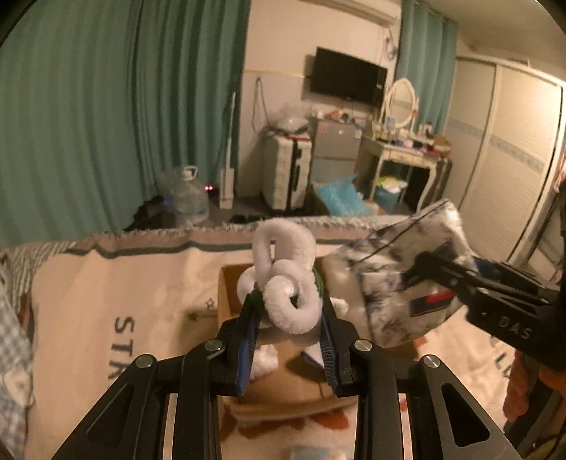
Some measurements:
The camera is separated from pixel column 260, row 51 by 1442 mm.
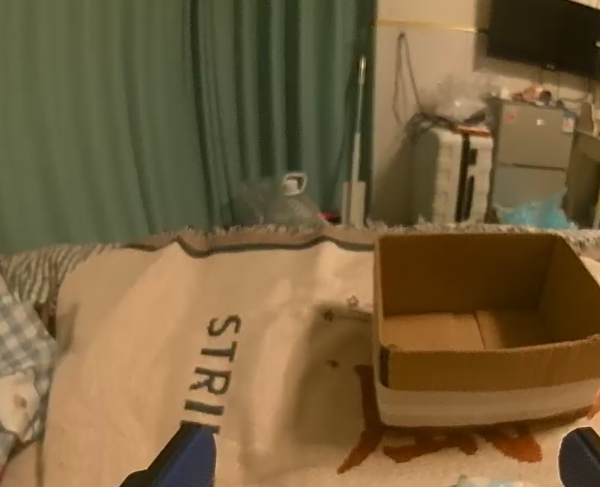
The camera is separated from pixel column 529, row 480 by 268 mm.
